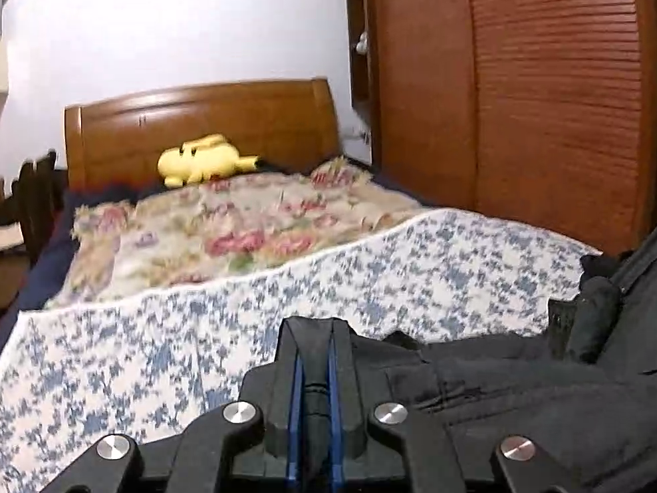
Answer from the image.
The yellow plush toy: how long? Tell me briefly. Best guess, 385 mm.
the bed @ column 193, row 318 vs the flowered quilt, which is further away
Tell me briefly. Looks like the flowered quilt.
Please compare the yellow plush toy and the louvred wardrobe and say which is nearer to the camera. Tell me briefly. The louvred wardrobe.
